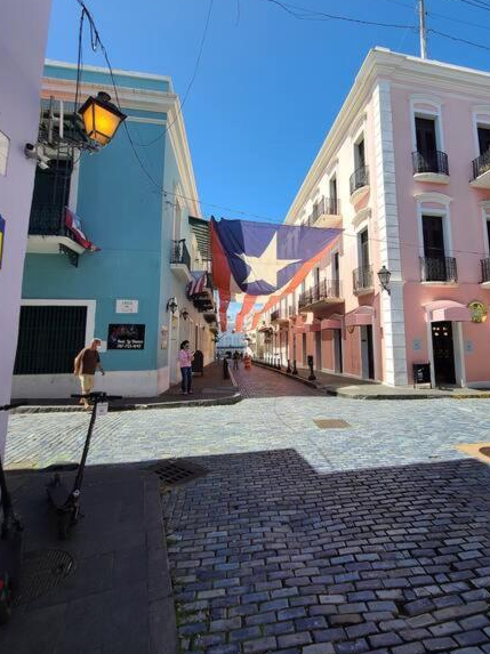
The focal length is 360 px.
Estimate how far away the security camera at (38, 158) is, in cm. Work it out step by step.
Edge pixels: (25, 144), (49, 166)
Physical size ≈ 30.7 cm
Size in pixels = √((49 - 25)² + (166 - 144)²) = 33 px
Depth = focal length · physical size / size in pixels = 360 · 30.7 / 33 = 334.9 cm
